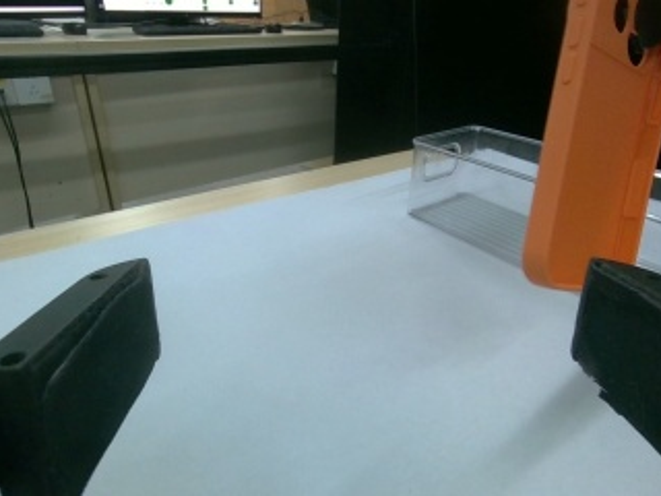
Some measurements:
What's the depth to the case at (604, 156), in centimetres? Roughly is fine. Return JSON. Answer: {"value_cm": 20}
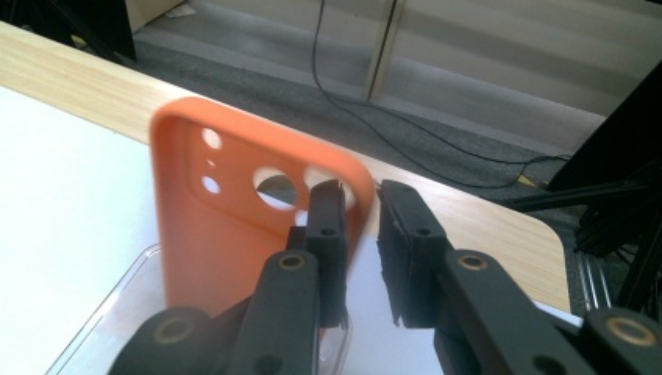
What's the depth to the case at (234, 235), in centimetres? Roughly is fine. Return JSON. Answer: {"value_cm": 13}
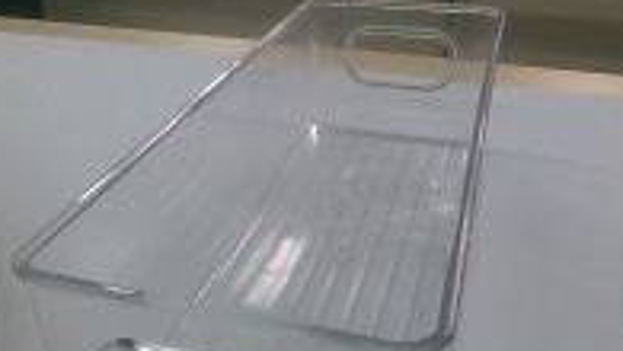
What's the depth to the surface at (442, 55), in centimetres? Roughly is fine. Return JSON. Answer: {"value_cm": 39}
